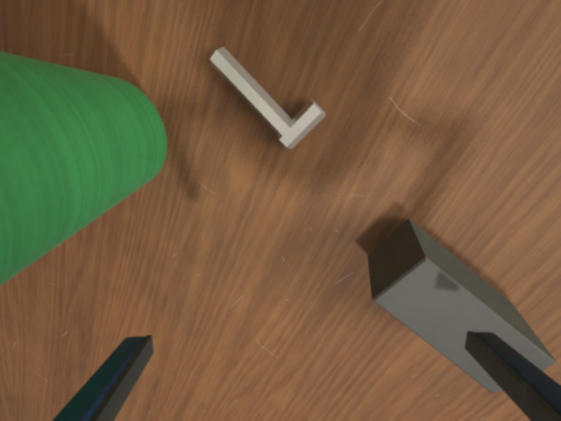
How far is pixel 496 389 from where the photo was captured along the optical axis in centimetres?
12.5

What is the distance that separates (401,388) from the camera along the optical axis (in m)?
0.185

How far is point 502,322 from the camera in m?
0.113

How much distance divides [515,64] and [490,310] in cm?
9.5

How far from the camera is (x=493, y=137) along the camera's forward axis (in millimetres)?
123

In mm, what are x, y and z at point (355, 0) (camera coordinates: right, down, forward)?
(30, -83, 116)

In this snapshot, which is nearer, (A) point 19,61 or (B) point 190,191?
(A) point 19,61

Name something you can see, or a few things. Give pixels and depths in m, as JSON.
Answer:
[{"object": "cup", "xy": [67, 153], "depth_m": 0.093}, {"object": "box", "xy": [446, 301], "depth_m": 0.115}, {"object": "hex key", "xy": [266, 103], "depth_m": 0.130}]

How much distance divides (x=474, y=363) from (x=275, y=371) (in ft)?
0.415

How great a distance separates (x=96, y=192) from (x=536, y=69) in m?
0.172

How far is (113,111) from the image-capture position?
11.9cm

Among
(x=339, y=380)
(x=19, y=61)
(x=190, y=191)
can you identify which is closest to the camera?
(x=19, y=61)

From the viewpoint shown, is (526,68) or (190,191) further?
(190,191)

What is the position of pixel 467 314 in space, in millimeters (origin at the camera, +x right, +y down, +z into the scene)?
(73, 41, 115)

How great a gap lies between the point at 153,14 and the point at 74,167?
85mm

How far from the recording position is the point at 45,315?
9.37 inches

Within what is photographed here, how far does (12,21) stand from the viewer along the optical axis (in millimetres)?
151

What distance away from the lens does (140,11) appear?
0.445 feet
